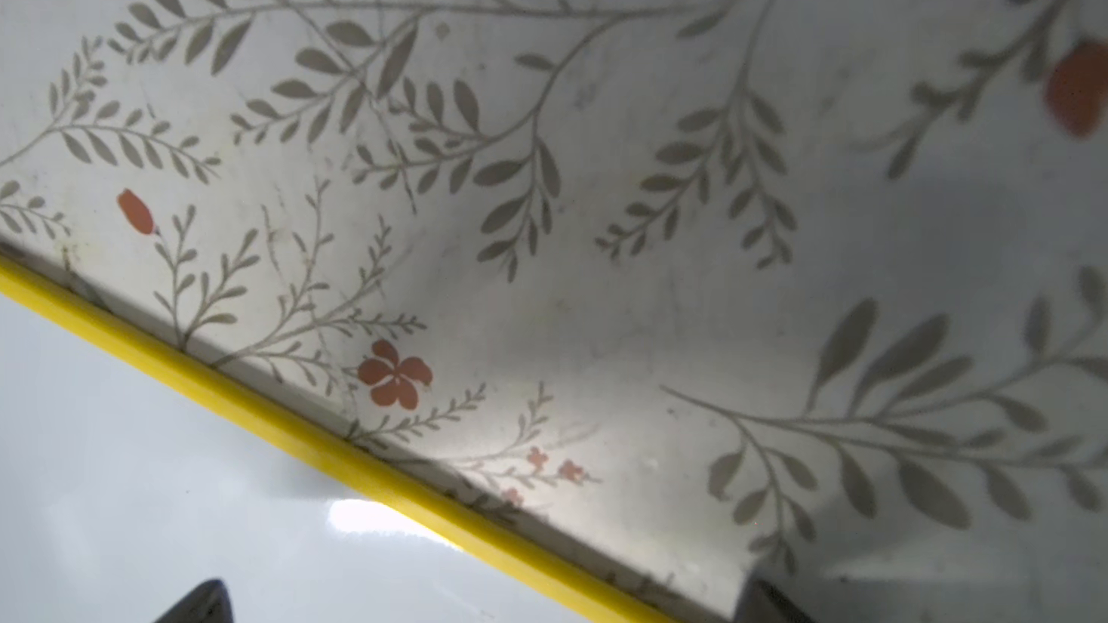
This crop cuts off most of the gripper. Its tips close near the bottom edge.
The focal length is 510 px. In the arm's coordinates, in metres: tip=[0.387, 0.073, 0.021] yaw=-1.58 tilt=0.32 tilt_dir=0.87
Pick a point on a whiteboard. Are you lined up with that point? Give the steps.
Whiteboard: at (96, 493)
Going straight down, the gripper lands at: (505, 568)
Error right in the picture ≈ -0.113 m
Error up in the picture ≈ -0.004 m
Picture right, in the arm's axes = (cos(yaw), sin(yaw)) = (cos(-1.58), sin(-1.58)) = (-0.009, -1.000)
Picture up, in the arm's axes = (-sin(yaw), cos(yaw)) = (1.000, -0.009)
Move = error right · picture right + error up · picture up = -0.113 · (-0.009, -1.000) + (-0.004) · (1.000, -0.009) = (-0.003, 0.113) m
Target = tip + move = (0.387, 0.073) + (-0.003, 0.113) = (0.384, 0.186) m
Distance to move = √((-0.003)² + 0.113²) = 0.113 m
Lined up (within 0.02 m)? 0.113 ≥ 0.02, so no
